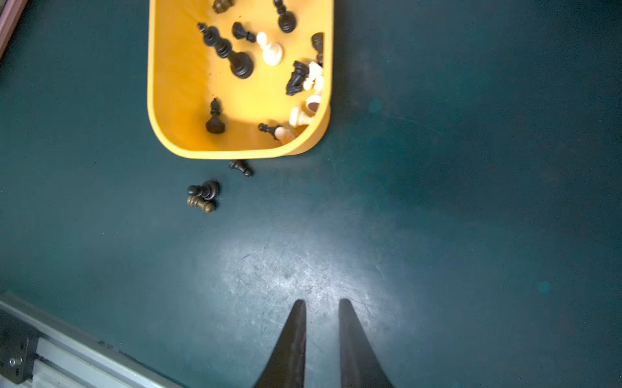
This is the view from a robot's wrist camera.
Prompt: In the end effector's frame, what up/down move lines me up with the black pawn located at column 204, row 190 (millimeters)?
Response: down: 21

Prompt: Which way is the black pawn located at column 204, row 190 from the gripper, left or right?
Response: left

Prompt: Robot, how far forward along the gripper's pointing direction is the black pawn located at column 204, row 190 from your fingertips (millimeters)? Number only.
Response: 157

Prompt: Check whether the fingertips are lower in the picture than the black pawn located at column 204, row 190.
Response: yes

